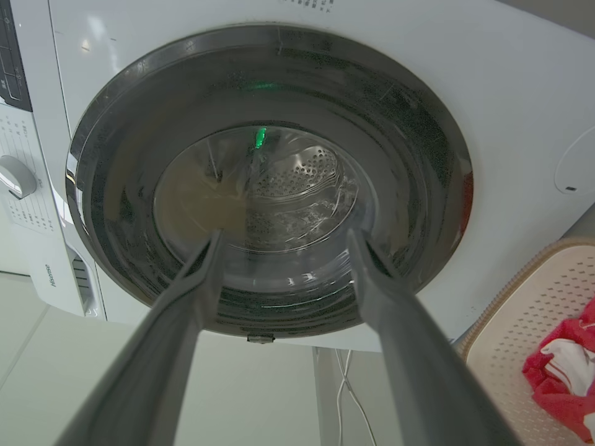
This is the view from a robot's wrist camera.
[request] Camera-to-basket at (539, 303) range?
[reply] Its depth is about 44.7 cm.
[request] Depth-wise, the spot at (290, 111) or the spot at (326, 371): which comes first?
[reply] Pretty sure it's the spot at (290, 111).
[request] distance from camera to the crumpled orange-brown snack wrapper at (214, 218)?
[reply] I don't see the crumpled orange-brown snack wrapper anywhere in the frame.
